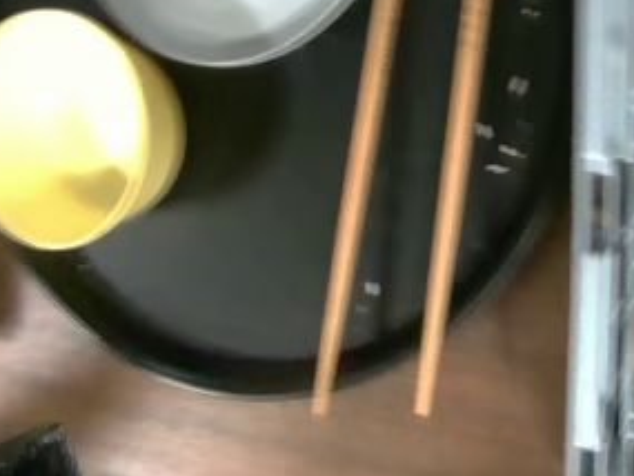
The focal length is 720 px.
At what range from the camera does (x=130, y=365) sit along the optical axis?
45.0cm

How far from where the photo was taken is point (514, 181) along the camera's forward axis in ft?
1.059

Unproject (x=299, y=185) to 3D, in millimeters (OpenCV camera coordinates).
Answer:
(-8, -27, 378)

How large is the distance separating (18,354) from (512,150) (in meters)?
0.341

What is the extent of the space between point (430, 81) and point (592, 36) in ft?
0.426

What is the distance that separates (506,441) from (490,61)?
0.183 metres

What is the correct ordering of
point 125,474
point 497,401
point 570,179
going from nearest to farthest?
1. point 570,179
2. point 497,401
3. point 125,474

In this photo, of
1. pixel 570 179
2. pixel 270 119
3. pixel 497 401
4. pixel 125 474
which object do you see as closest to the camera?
pixel 570 179

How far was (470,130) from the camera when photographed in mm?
321

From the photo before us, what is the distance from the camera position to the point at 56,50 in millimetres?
403

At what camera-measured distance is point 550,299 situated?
32.8 cm

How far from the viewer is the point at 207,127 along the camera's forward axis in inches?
15.72

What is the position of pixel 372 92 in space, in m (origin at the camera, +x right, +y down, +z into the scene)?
(0.027, -0.069, 0.340)

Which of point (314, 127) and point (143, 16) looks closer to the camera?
point (314, 127)

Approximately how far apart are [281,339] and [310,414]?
4.4 centimetres

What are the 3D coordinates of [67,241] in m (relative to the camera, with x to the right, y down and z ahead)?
(-0.127, 0.001, 0.396)

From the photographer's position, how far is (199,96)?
399 millimetres

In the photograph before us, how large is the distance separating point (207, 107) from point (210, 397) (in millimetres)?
163

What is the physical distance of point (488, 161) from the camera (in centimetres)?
32.8

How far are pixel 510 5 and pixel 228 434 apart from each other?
27.8cm

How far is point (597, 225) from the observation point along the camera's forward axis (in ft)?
0.724

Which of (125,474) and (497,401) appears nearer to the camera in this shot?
(497,401)

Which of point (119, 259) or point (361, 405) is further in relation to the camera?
point (119, 259)
